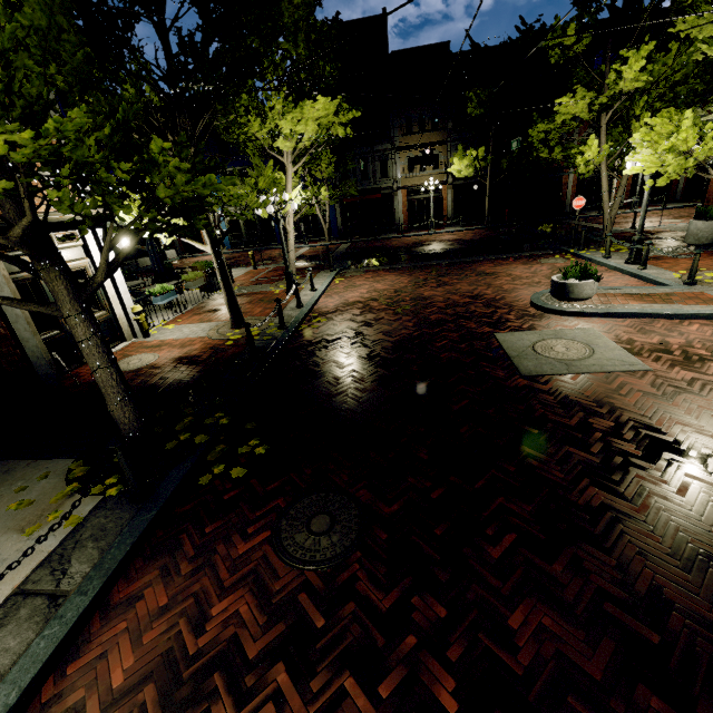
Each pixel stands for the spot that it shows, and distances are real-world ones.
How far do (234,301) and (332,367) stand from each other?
410cm

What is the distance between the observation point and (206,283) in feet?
49.1

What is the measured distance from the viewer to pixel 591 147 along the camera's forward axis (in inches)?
500

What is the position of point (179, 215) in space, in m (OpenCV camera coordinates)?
(-2.11, -1.68, 4.25)

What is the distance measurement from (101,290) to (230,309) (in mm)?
3360

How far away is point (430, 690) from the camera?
248 cm

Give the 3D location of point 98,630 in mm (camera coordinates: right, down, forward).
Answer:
(-2249, 2385, 3109)

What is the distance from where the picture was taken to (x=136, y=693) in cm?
266

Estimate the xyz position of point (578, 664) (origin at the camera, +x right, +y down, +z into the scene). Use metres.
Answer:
(1.57, 2.17, 2.52)

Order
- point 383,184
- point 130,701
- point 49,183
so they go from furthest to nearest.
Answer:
point 383,184
point 49,183
point 130,701

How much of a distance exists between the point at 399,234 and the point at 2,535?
2720cm

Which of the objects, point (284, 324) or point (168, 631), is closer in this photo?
point (168, 631)

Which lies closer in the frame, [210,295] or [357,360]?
[357,360]

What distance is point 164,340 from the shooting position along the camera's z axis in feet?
32.8

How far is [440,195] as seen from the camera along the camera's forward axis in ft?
96.4

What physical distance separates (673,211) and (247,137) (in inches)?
1047

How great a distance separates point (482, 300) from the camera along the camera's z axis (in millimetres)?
10414

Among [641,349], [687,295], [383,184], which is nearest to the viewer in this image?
[641,349]

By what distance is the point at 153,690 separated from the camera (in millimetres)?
2662

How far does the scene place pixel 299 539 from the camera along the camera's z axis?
12.1ft

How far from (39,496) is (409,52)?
32.8 meters

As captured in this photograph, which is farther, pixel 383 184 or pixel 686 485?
pixel 383 184

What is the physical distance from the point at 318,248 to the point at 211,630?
2519 cm
